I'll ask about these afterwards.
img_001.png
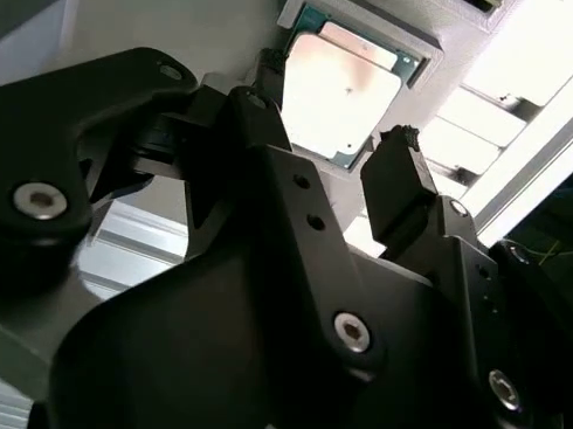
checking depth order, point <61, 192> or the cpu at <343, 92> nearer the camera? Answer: point <61, 192>
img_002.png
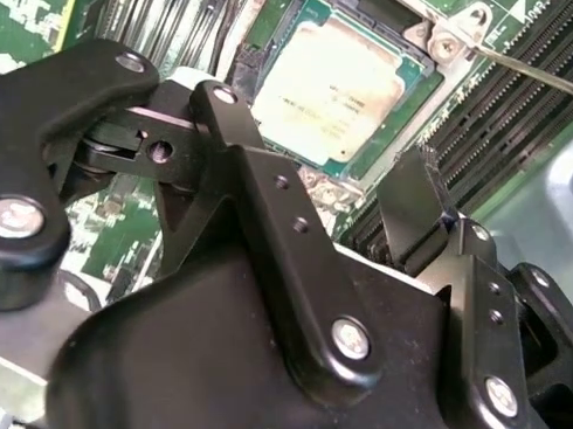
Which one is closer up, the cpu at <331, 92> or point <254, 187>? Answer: point <254, 187>
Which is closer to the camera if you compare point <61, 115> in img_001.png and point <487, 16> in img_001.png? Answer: point <61, 115> in img_001.png
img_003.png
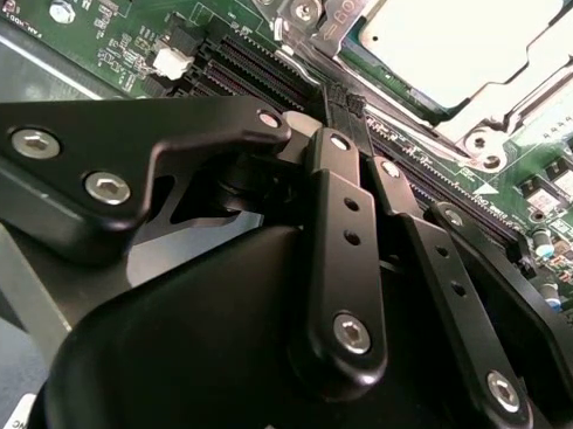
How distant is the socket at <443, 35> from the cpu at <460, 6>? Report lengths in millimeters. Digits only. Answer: 9
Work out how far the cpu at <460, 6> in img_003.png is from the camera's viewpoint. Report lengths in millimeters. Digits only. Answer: 122
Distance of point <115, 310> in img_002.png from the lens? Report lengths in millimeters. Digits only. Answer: 63
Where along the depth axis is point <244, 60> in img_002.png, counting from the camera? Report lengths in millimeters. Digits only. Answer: 158
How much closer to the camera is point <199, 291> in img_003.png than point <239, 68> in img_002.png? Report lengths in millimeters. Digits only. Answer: 86
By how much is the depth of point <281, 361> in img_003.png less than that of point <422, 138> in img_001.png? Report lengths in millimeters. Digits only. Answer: 134
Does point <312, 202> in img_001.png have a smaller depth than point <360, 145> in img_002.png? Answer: Yes
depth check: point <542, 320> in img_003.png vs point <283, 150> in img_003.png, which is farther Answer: point <283, 150> in img_003.png
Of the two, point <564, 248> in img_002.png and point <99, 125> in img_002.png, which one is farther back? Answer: point <564, 248> in img_002.png
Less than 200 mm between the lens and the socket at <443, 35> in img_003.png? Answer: Yes
